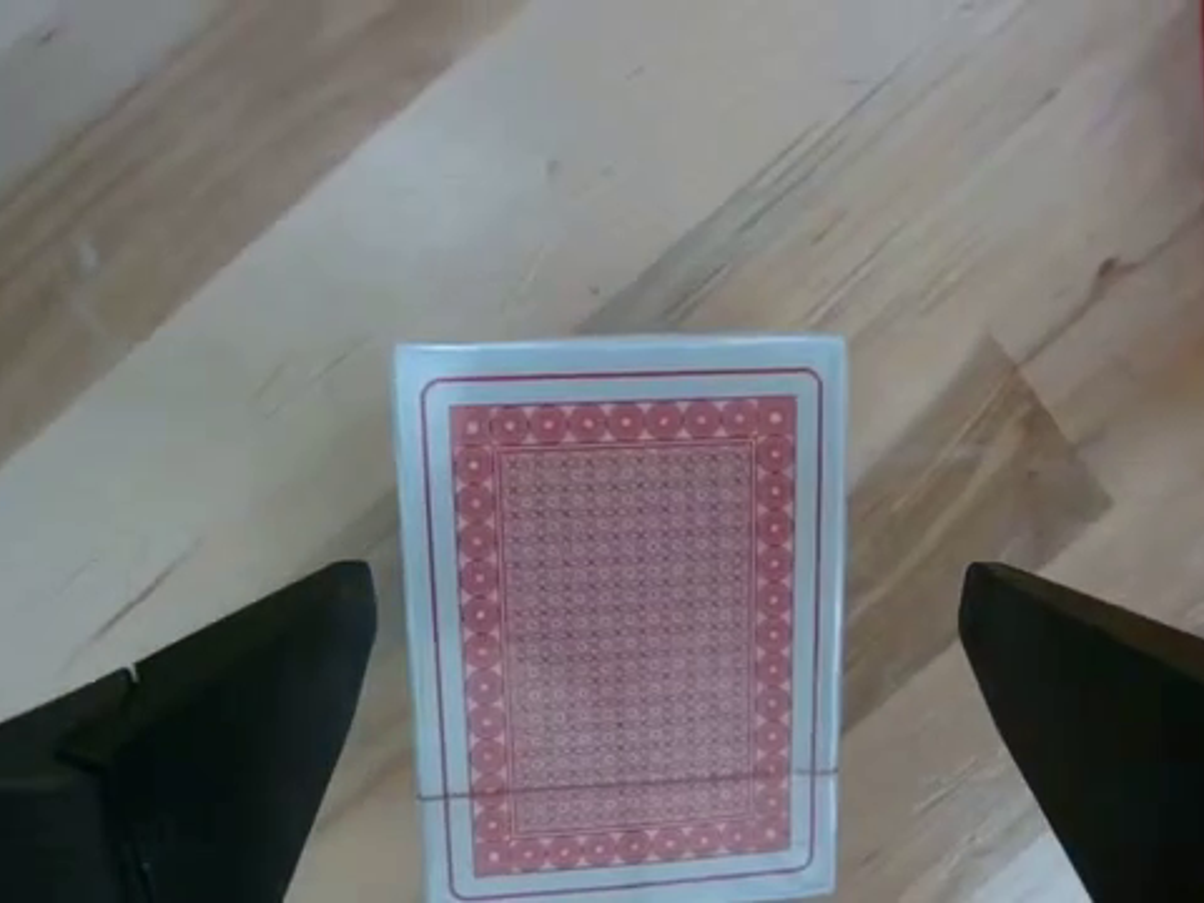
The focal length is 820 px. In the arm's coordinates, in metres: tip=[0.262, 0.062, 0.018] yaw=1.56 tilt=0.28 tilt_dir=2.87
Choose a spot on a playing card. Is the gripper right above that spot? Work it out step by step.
Playing card: pixel (620, 603)
Where the gripper would land: (663, 580)
Gap right in the picture ≈ -0.006 m
Gap up in the picture ≈ -0.004 m
Picture right, in the arm's axes = (cos(yaw), sin(yaw)) = (cos(1.56), sin(1.56)) = (0.011, 1.000)
Picture up, in the arm's axes = (-sin(yaw), cos(yaw)) = (-1.000, 0.011)
Move = gap right × picture right + gap up × picture up = -0.006 × (0.011, 1.000) + (-0.004) × (-1.000, 0.011) = (0.004, -0.006) m
New position = tip + move = (0.262, 0.062) + (0.004, -0.006) = (0.266, 0.056) m
Distance to move = √(0.004² + (-0.006)²) = 0.007 m
Lined up (within 0.02 m)? 0.007 < 0.02, so yes
